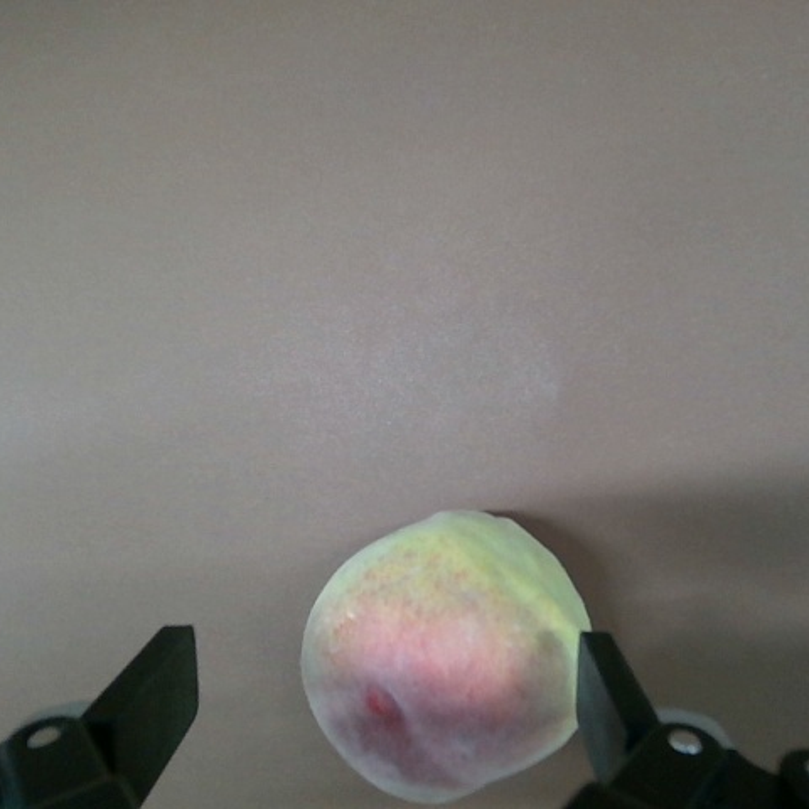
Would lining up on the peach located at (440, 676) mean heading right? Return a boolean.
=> True
